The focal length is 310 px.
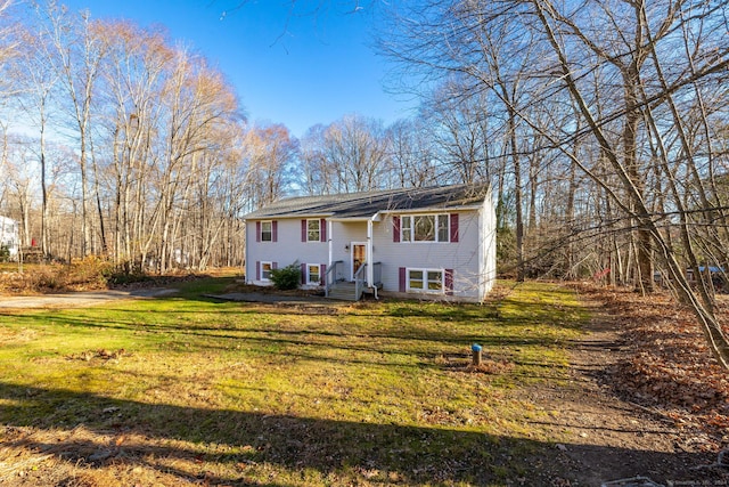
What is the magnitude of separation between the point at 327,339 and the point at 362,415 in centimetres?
377

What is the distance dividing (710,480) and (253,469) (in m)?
4.31

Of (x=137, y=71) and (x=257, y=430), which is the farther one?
(x=137, y=71)

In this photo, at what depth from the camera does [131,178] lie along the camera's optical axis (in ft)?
64.7

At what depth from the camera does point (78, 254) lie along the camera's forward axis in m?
38.8

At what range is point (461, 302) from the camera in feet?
40.8

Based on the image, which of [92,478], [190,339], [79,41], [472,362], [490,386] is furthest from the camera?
[79,41]

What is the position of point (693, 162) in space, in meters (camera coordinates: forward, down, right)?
(3.86, -0.99, 4.03)

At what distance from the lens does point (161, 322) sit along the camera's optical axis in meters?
9.42

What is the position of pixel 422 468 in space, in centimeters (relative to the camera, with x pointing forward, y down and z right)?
(315, 225, 58)

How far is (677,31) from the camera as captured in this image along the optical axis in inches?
153

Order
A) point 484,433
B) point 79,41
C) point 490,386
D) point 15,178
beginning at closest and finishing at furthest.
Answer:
point 484,433
point 490,386
point 79,41
point 15,178

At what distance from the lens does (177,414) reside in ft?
13.5

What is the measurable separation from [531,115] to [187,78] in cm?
2233

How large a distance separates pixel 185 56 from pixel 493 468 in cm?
2434

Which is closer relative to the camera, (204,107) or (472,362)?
(472,362)

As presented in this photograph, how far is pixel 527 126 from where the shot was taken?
4.14 m

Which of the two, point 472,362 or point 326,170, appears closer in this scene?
point 472,362

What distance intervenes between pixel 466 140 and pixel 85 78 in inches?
899

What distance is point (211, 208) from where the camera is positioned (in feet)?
101

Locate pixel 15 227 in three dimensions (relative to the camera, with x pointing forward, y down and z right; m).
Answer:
(36.09, -1.83, -40.02)

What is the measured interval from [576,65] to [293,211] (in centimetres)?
1435

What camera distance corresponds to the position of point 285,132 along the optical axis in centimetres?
3278
